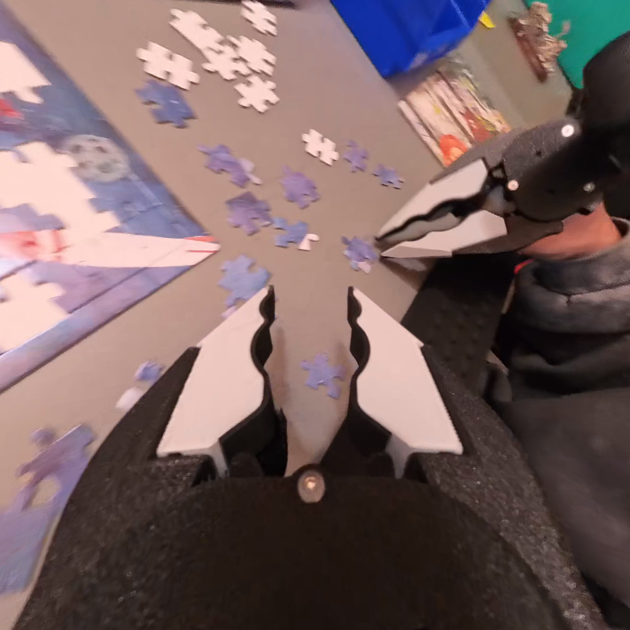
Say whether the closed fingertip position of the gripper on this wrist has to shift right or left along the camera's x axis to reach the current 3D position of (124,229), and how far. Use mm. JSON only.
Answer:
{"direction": "left", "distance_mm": 121}

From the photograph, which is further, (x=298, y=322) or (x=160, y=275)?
(x=298, y=322)

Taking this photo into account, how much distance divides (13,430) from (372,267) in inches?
10.48

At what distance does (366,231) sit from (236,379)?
0.23 metres

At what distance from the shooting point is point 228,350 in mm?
91

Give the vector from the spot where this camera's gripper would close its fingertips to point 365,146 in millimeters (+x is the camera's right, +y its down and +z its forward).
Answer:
(57, -179, 151)

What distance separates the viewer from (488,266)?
328mm

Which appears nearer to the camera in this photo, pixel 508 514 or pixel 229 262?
pixel 508 514

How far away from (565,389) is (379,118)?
37.9 centimetres

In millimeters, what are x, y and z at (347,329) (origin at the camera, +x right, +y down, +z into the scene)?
(29, 13, 234)

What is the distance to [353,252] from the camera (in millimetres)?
258

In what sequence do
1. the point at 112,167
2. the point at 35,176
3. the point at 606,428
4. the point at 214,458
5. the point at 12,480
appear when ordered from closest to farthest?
the point at 214,458 → the point at 12,480 → the point at 35,176 → the point at 112,167 → the point at 606,428

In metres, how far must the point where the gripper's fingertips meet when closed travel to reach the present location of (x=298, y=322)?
0.07

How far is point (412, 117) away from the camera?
36.4 centimetres

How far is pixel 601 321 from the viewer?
0.26m

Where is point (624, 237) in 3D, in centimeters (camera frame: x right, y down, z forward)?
(27.9, -7.0, 23.8)

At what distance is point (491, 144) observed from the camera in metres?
0.21

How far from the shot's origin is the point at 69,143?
0.539 ft

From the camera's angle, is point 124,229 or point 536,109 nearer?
point 124,229

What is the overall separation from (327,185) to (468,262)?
19.0cm

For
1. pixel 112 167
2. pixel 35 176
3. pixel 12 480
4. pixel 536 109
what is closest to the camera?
pixel 12 480

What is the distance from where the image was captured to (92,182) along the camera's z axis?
0.543 ft

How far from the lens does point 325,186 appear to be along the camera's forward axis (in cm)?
26.0

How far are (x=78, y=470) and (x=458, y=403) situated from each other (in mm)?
179

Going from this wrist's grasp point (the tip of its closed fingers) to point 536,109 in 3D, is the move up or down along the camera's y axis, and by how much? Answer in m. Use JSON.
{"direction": "up", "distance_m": 0.496}

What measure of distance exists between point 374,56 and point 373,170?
17.4cm

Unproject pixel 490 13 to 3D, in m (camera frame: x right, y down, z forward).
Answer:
(0.429, -0.738, 0.647)
